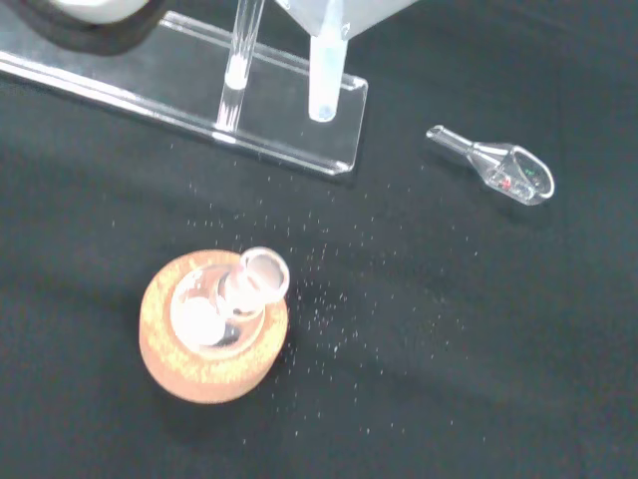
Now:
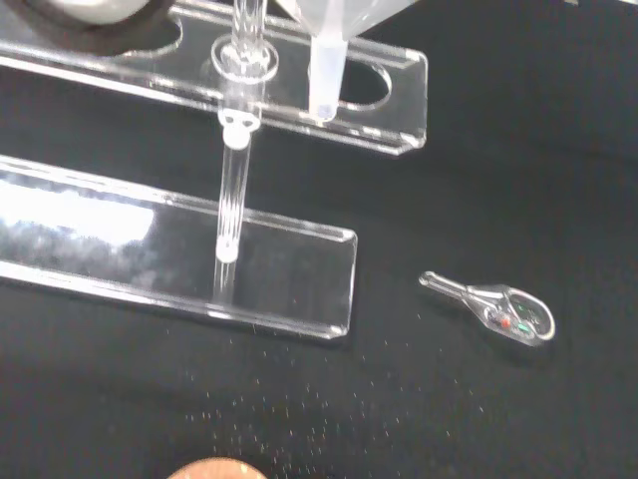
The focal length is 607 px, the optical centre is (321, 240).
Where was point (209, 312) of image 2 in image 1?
[215, 134]
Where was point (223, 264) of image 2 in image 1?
[231, 91]
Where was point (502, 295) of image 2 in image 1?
[508, 152]
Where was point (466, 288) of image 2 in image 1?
[472, 144]
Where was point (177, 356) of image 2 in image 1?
[181, 168]
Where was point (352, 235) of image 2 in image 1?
[363, 83]
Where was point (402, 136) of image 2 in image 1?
out of view
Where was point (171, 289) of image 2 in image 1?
[177, 106]
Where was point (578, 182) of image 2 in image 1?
[588, 69]
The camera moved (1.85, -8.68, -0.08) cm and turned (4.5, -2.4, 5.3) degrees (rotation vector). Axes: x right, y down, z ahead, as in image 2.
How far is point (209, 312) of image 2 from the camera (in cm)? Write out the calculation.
Match in image 1: (215, 134)
Lens distortion: small
Corrected for the turn = (215, 134) rotated by (-4.5, 2.4, -5.3) degrees = (235, 192)
Parallax in y = 192 - 312 = -120 px
Pixels from centre = 192 - 240 = -48 px
Depth = (focal length * move down - pixels from centre * move ahead) / parallax = (607 * (-8.68) - (-48) * (-0.08)) / (-120) = (-5268.76 - 3.84) / (-120) = -5272.6 / (-120) = 43.9 cm
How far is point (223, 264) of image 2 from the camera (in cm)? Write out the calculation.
Match in image 1: (231, 91)
Lens distortion: small
Corrected for the turn = (231, 91) rotated by (-4.5, 2.4, -5.3) degrees = (247, 149)
Parallax in y = 149 - 264 = -115 px
Pixels from centre = 149 - 240 = -91 px
Depth = (focal length * move down - pixels from centre * move ahead) / parallax = (607 * (-8.68) - (-91) * (-0.08)) / (-115) = (-5268.76 - 7.28) / (-115) = -5276.04 / (-115) = 45.9 cm
